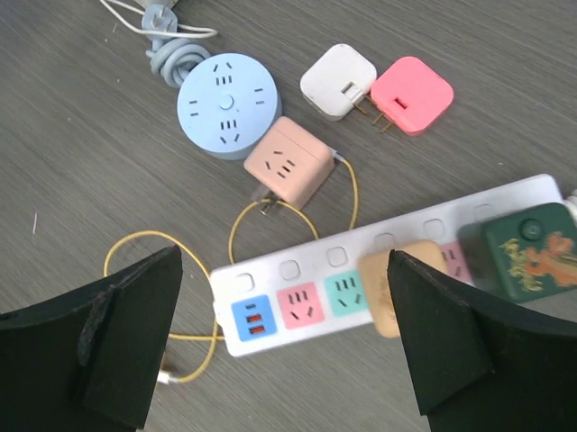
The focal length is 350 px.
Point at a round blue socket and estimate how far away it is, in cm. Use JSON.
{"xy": [229, 99], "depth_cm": 33.7}
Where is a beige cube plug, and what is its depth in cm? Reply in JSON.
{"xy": [291, 161], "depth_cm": 29.2}
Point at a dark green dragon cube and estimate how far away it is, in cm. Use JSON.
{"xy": [529, 242], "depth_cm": 22.3}
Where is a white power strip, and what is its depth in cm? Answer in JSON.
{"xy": [299, 292], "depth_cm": 30.0}
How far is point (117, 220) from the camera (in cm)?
37.7
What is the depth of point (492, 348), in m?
0.073
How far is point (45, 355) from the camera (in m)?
0.067
